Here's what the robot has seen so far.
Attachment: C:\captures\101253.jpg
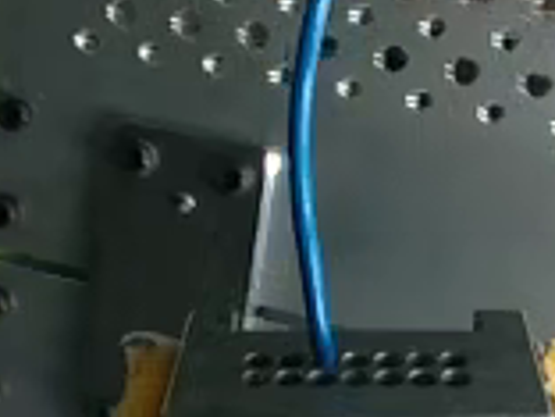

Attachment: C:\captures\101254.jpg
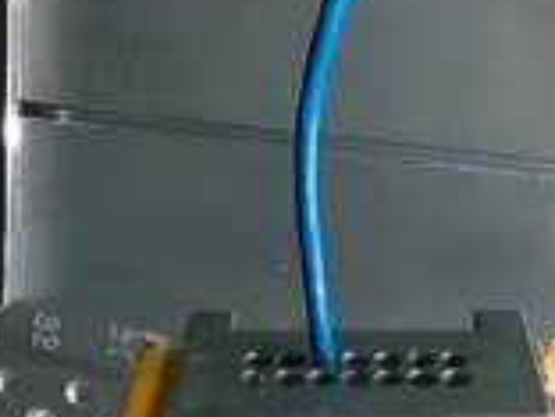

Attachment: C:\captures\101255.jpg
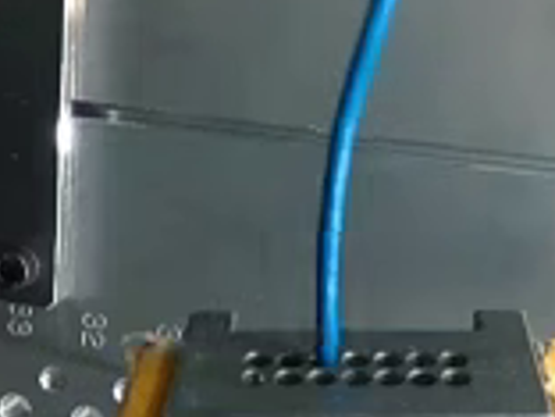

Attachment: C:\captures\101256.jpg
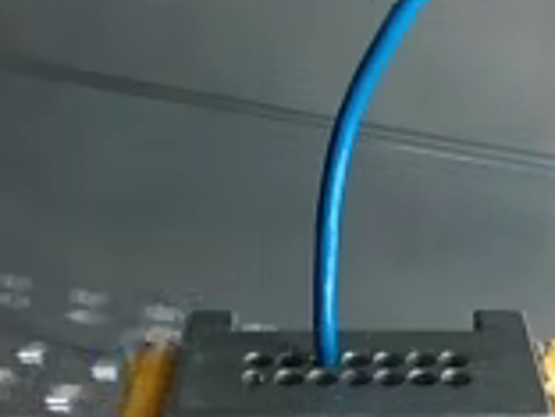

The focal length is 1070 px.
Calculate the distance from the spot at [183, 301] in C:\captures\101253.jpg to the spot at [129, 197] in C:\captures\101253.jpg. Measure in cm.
3.4
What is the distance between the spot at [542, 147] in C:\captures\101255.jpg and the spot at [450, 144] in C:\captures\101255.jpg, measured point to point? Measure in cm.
2.1
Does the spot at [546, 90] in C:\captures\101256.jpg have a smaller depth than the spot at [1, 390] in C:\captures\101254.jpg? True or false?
true
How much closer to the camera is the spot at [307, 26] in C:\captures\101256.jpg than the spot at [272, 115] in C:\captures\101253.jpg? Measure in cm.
6.4
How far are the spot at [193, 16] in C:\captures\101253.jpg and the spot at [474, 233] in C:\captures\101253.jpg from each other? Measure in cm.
10.0
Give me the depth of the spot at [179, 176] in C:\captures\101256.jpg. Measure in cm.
25.4
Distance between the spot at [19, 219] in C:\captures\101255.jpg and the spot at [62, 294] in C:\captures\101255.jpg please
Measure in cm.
2.1
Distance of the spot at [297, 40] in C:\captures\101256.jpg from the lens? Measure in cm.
24.1
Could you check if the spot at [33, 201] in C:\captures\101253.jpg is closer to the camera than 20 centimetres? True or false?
false
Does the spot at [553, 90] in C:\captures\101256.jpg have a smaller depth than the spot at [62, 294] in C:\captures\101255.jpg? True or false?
true
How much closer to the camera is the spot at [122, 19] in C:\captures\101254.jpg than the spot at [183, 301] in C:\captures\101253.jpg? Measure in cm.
6.4
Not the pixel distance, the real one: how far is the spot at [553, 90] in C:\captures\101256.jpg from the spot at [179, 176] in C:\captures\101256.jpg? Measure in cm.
8.8
